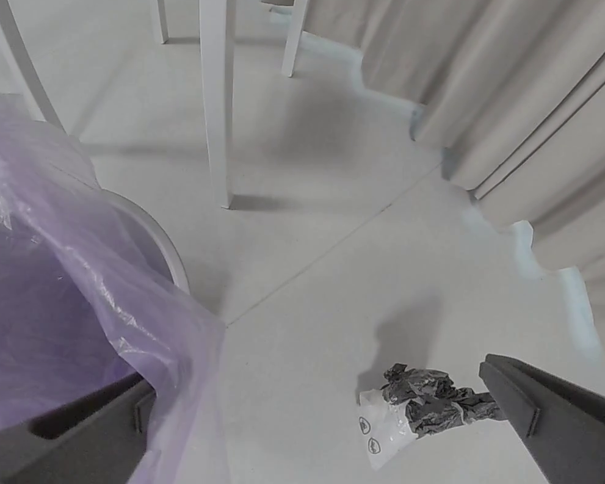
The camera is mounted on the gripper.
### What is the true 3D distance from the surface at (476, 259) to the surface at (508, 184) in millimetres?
159 millimeters

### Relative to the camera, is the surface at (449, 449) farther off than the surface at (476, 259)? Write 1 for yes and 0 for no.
0

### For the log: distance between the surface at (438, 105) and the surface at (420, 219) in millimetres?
232 millimeters

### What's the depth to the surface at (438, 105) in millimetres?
553 millimeters

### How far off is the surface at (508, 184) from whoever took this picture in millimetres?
505 millimeters

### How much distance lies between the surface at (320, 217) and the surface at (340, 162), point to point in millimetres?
133 millimeters

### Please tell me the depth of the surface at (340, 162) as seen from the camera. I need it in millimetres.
602 millimeters

